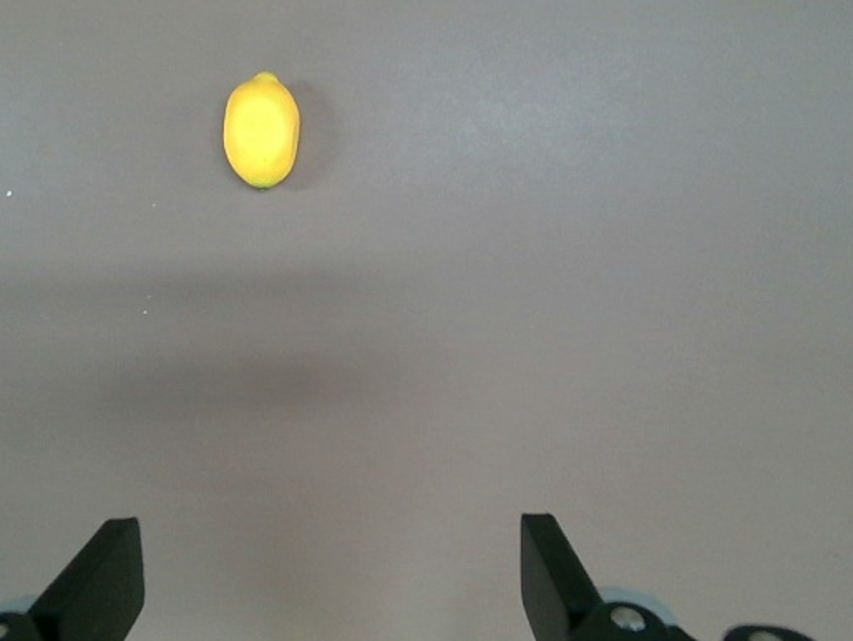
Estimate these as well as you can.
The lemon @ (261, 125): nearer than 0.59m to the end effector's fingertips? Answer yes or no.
yes
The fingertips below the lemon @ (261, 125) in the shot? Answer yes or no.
yes
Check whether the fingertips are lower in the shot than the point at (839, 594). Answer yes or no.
no
